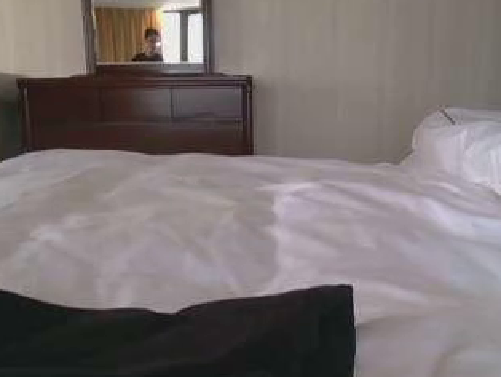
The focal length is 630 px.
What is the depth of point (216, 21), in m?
3.435
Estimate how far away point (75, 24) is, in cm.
343.7
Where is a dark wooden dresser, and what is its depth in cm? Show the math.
Position in the image: (120, 111)
Edge pixels: (23, 113), (251, 113)
Size in the image = 251 - 23 = 228 px
Real size ~ 114.6 cm
Depth = focal length * real size / size in the image = 630 * 114.6 / 228 = 316.7 cm
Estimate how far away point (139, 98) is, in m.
3.099
